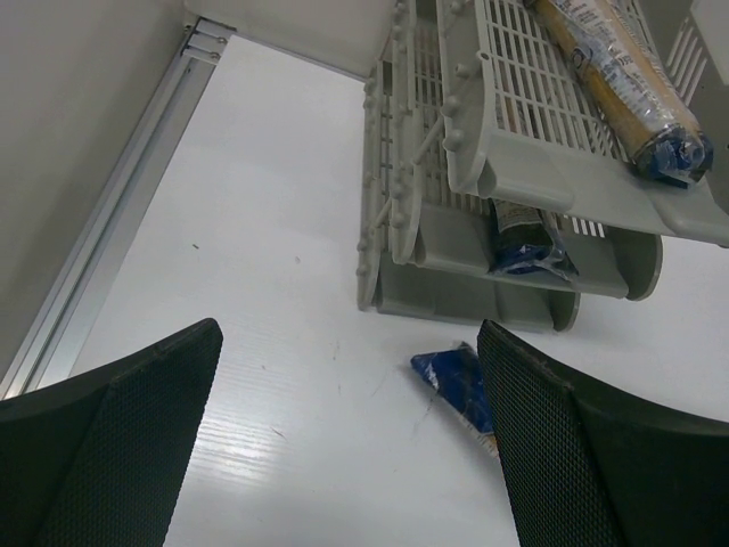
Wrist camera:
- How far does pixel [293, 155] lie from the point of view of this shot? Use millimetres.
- 521 millimetres
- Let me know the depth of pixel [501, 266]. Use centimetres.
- 37.0 centimetres
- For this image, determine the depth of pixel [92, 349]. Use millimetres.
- 376 millimetres
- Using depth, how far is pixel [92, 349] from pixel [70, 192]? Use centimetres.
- 15.3 centimetres
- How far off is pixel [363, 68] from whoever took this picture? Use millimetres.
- 601 millimetres
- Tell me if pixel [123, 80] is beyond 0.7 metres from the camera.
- No
